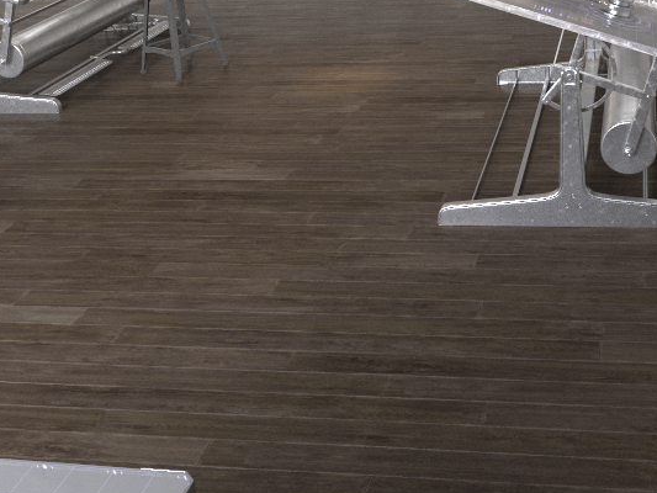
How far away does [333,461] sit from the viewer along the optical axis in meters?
2.76

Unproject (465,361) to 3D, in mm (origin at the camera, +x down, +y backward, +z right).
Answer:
(322, -3106, 386)

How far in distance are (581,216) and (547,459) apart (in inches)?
52.6

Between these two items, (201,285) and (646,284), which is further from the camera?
(201,285)

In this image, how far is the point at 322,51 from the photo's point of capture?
6.38 m

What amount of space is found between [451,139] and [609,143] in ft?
3.66

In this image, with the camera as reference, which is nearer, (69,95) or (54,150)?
(54,150)

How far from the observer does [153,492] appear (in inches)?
57.3

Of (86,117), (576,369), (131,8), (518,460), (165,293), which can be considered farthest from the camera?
(131,8)

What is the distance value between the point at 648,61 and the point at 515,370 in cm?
199

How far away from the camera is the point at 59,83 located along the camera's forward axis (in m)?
5.96

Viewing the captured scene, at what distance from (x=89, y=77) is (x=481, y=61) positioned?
224cm

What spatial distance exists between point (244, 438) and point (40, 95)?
341 cm

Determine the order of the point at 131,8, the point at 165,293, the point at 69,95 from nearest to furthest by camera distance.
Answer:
1. the point at 165,293
2. the point at 69,95
3. the point at 131,8

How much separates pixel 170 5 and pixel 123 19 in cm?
143

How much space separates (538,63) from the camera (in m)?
5.73

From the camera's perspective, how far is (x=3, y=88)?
628cm

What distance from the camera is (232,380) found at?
10.4 ft

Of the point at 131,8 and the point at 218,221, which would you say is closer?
the point at 218,221

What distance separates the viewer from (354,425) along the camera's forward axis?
2887 millimetres

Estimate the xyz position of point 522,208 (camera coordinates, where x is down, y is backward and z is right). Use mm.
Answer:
(-130, -3845, 686)

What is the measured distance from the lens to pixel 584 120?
442 centimetres

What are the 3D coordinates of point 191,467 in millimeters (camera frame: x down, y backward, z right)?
(536, -2818, -329)
